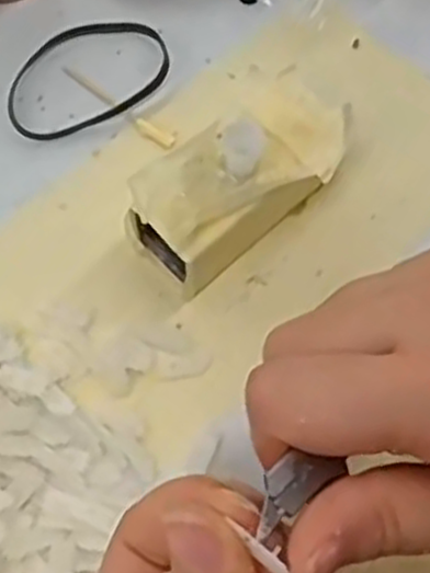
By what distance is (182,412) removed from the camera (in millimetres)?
293

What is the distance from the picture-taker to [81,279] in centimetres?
31.1

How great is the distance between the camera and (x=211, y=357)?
0.988ft

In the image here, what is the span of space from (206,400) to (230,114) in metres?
0.101

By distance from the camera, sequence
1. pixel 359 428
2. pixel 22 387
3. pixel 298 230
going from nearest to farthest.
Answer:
pixel 359 428, pixel 22 387, pixel 298 230

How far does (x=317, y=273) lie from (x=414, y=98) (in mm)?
90

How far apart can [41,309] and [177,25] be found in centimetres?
13.6

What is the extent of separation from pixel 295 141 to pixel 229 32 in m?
0.080

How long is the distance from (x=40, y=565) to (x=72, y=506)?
1.9cm

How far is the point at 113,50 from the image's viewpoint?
1.155 ft

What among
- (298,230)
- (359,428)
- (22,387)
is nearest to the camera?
(359,428)

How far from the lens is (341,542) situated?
0.610 ft

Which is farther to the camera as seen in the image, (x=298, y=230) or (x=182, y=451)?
(x=298, y=230)

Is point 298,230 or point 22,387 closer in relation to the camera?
point 22,387

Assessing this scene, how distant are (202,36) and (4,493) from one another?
197 mm

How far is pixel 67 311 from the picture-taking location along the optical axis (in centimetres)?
30.6

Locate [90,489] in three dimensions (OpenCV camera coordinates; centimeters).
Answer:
(-4.0, 6.4, 28.0)

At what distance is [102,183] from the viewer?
32.6cm

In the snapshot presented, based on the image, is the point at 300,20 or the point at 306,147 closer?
the point at 306,147

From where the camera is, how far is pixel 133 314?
30.5cm

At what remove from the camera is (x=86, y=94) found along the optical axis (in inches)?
13.46

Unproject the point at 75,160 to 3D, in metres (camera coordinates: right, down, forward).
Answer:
(-0.055, -0.049, 0.331)

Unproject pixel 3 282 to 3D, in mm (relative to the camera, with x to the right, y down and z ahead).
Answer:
(-76, -2, 311)
